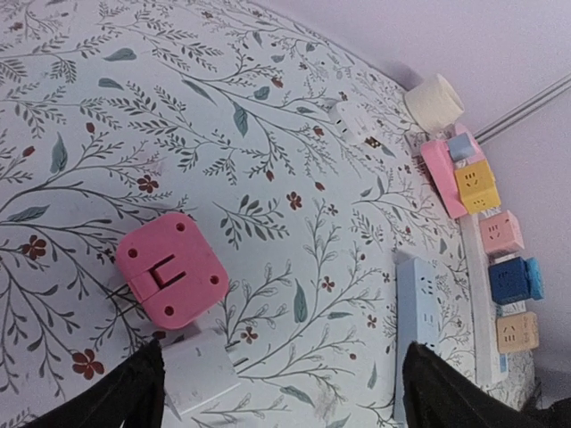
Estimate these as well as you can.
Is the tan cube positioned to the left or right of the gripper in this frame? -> Right.
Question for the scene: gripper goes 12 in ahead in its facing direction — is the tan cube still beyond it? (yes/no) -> No.
